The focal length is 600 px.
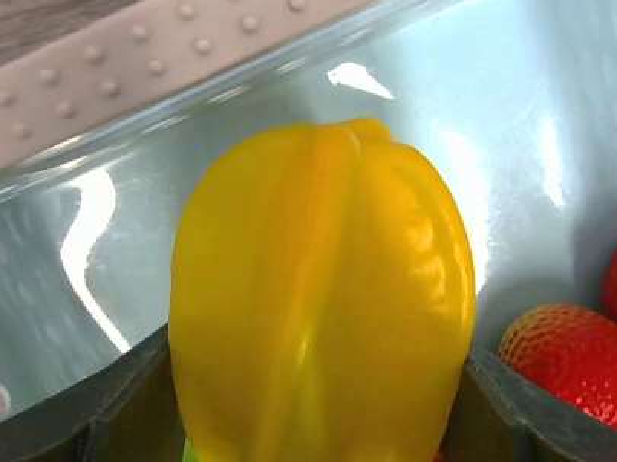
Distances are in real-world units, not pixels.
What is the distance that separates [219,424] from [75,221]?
8.0 cm

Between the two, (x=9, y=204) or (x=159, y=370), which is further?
(x=9, y=204)

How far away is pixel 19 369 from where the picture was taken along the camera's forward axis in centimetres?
16.5

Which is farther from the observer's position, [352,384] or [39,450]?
[352,384]

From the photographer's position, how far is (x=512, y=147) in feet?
0.53

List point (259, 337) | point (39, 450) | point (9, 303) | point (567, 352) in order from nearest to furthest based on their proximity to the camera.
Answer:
point (39, 450) → point (259, 337) → point (567, 352) → point (9, 303)

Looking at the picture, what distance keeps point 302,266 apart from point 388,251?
15 mm

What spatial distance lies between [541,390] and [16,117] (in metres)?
0.09

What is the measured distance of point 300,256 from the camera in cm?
9.9

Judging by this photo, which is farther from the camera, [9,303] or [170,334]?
[9,303]

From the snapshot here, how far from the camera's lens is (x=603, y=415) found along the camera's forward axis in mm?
137

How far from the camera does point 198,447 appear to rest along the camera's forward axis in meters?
0.11

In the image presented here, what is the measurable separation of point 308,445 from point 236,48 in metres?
0.07

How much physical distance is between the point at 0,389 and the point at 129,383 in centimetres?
7.6

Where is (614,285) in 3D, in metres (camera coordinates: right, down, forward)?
(0.082, 0.014, 0.157)

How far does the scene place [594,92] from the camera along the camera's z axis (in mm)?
158

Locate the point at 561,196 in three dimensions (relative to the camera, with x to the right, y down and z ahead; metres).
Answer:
(0.070, -0.009, 0.165)

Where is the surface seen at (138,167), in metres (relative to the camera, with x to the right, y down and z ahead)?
(-0.044, -0.016, 0.158)

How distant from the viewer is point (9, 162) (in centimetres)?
7.8

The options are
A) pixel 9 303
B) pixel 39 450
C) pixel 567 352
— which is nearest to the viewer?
pixel 39 450

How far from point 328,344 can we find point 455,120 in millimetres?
83

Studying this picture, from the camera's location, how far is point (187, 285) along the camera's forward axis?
11.1 centimetres

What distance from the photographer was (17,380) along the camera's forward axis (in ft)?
0.53
